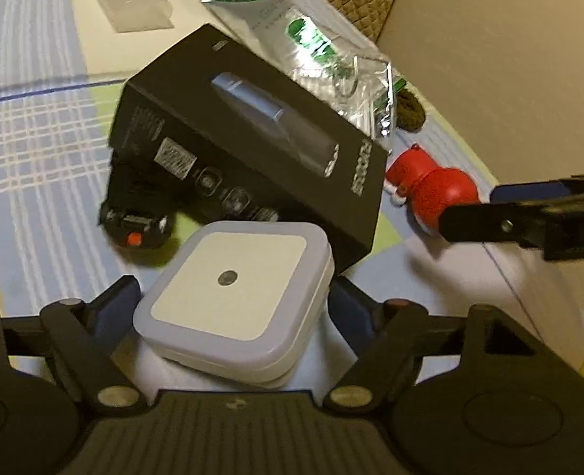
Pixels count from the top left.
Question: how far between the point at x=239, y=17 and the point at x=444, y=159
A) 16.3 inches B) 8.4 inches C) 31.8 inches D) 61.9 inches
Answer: B

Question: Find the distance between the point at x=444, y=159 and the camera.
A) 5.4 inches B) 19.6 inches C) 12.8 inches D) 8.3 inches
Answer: C

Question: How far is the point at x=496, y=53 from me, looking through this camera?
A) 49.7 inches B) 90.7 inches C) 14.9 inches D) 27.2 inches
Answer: D

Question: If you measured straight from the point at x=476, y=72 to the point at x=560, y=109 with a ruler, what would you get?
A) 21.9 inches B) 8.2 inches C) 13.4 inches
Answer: B

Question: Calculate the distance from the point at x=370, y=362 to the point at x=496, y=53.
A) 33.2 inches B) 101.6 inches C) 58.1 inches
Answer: A

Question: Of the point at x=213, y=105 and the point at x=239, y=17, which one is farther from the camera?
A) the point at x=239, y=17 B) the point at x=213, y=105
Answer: A

